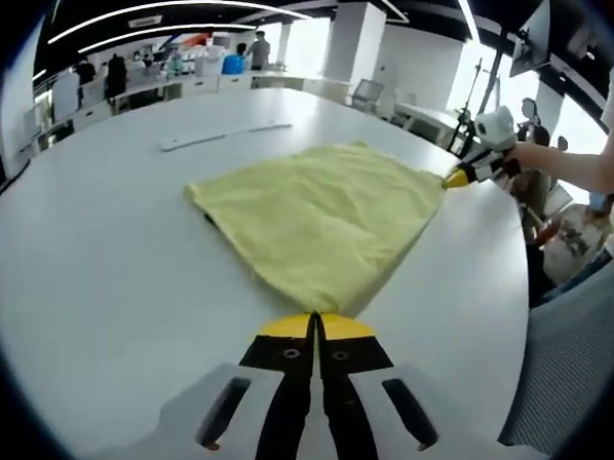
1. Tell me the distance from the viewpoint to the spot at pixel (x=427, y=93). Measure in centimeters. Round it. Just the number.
341
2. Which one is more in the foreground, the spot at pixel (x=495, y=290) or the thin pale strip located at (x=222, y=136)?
spot at pixel (x=495, y=290)
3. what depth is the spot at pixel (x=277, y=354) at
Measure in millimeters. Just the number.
75
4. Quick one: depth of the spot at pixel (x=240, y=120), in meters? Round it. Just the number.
0.46
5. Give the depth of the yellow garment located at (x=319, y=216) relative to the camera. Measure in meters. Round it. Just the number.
0.23
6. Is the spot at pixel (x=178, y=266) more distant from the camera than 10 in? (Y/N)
N.
